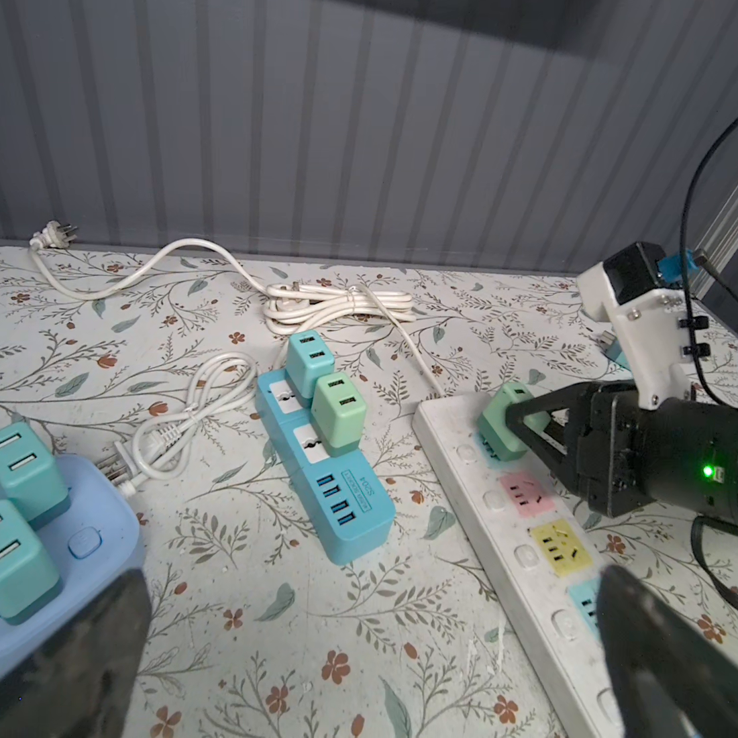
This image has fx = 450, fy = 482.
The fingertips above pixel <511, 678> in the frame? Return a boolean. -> True
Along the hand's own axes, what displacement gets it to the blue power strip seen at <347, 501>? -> Left: 0.015 m, down: 0.155 m, forward: 0.176 m
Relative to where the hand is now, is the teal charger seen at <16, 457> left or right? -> Left
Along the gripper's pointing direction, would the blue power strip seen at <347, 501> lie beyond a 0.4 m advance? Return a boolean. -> False
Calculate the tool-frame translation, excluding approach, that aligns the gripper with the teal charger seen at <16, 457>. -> Left: 0.195 m, down: 0.080 m
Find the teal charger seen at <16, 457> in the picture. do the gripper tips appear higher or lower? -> Lower
